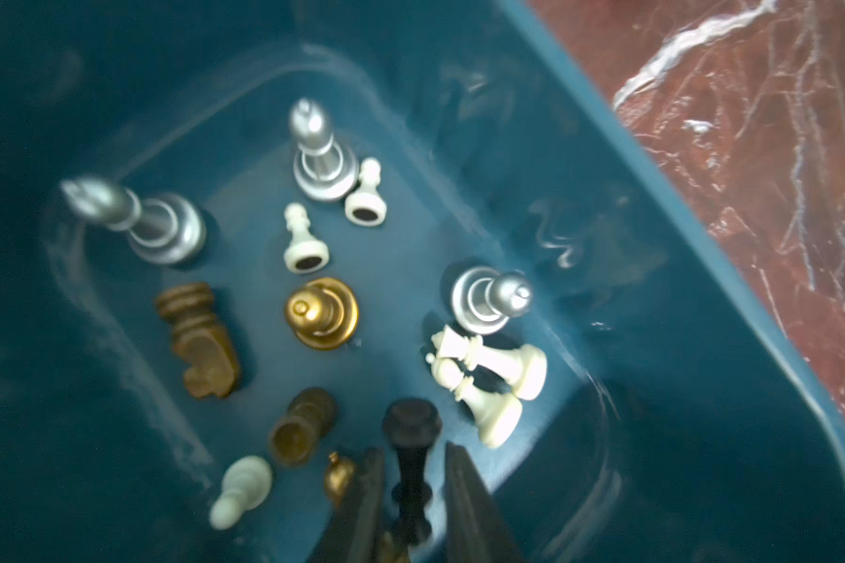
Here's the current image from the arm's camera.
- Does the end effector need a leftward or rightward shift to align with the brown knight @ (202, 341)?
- Left.
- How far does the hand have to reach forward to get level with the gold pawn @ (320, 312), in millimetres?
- Approximately 15 millimetres.
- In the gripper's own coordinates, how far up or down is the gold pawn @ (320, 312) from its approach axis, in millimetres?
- 39 millimetres up.
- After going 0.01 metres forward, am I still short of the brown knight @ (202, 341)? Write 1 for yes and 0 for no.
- 1
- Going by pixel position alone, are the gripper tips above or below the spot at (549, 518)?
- Above.
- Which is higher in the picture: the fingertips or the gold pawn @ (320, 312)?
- The gold pawn @ (320, 312).
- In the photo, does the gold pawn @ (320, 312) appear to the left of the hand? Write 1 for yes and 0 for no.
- 1
